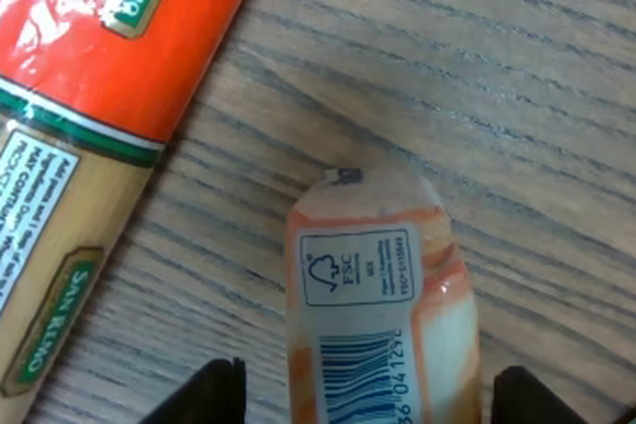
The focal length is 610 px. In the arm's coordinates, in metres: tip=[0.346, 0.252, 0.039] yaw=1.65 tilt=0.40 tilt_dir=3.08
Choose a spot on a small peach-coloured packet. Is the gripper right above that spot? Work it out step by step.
Small peach-coloured packet: pixel (385, 269)
Going straight down, the gripper lands at: (368, 395)
Gap right in the picture ≈ 0.003 m
Gap up in the picture ≈ 0.022 m
Picture right, in the arm's axes = (cos(yaw), sin(yaw)) = (cos(1.65), sin(1.65)) = (-0.079, 0.997)
Picture up, in the arm's axes = (-sin(yaw), cos(yaw)) = (-0.997, -0.079)
Move = gap right × picture right + gap up × picture up = 0.003 × (-0.079, 0.997) + 0.022 × (-0.997, -0.079) = (-0.022, 0.001) m
New position = tip + move = (0.346, 0.252) + (-0.022, 0.001) = (0.324, 0.253) m
Distance to move = √((-0.022)² + 0.001²) = 0.022 m
Lined up (within 0.02 m)? 0.022 ≥ 0.02, so no
